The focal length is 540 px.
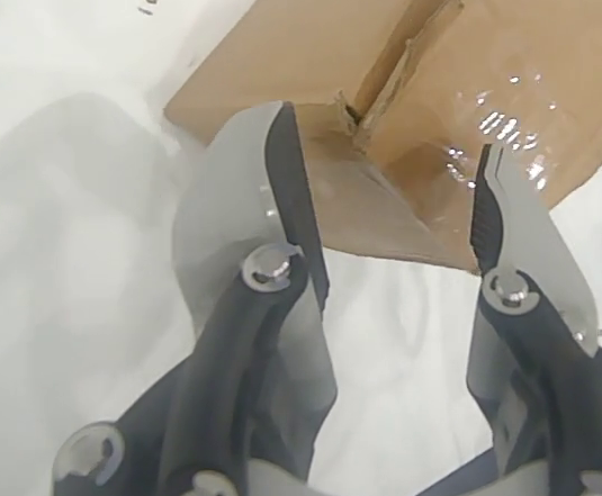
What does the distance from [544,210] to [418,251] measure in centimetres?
5.5

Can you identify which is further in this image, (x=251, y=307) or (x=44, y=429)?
(x=44, y=429)

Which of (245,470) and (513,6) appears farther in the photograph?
(513,6)

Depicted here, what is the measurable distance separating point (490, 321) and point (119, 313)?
121mm

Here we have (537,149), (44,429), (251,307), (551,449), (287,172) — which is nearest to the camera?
(551,449)

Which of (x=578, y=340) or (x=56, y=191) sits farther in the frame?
(x=56, y=191)

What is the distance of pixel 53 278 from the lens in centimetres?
16.1

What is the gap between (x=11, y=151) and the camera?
150 millimetres

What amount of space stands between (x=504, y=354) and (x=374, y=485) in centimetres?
20.0

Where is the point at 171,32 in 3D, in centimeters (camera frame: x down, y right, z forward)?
(-6.7, -4.1, 17.0)

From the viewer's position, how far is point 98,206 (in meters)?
0.165

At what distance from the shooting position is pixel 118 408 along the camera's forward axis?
0.178m

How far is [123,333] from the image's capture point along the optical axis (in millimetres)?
175

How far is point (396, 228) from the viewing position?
0.150 m

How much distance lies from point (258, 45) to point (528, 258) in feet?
0.356

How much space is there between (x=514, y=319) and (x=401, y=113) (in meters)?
0.061

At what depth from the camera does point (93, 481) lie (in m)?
0.078

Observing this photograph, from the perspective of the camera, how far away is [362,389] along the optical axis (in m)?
0.248

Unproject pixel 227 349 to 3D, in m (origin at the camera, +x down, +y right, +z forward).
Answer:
(0.014, -0.010, 0.085)

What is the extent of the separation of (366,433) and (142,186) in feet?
0.492

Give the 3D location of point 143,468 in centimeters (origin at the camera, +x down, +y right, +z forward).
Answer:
(2.9, -2.1, 8.2)

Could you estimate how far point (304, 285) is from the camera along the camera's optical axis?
92mm

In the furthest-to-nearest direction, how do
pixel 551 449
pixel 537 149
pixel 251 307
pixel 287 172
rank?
1. pixel 537 149
2. pixel 287 172
3. pixel 251 307
4. pixel 551 449
